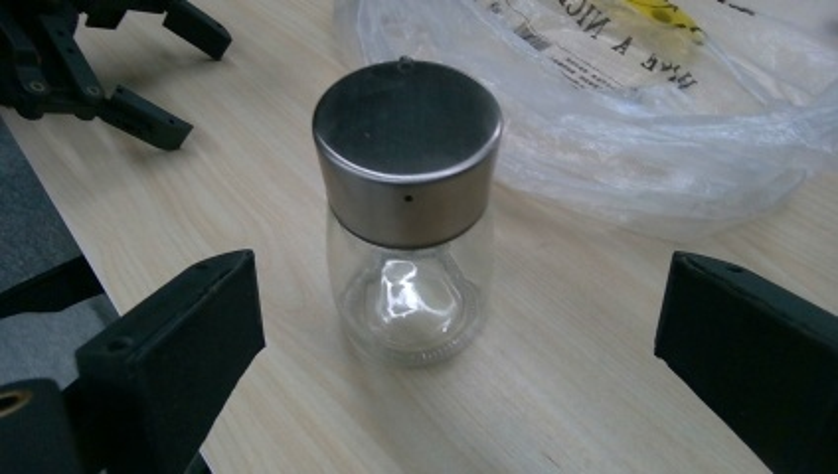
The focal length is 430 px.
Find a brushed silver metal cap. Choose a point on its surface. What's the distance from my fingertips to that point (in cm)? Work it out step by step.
Where the fingertips would meet: at (452, 261), depth ≈ 11.2 cm
Brushed silver metal cap: at (408, 121), depth ≈ 11.3 cm
Ahead = object depth - fingertip depth = 11.3 - 11.2 = 0.1 cm
Right of the fingertips ≈ -1.1 cm
Down from the fingertips ≈ -3.7 cm
Straight-line distance = sqrt(ahead^2 + right^2 + down^2) = sqrt(0.1^2 + (-1.1)^2 + (-3.7)^2) = 3.9 cm
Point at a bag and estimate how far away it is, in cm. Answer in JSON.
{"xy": [667, 101], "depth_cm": 27.3}
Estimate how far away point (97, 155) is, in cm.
25.6
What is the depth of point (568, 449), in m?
0.166
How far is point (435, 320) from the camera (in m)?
0.198
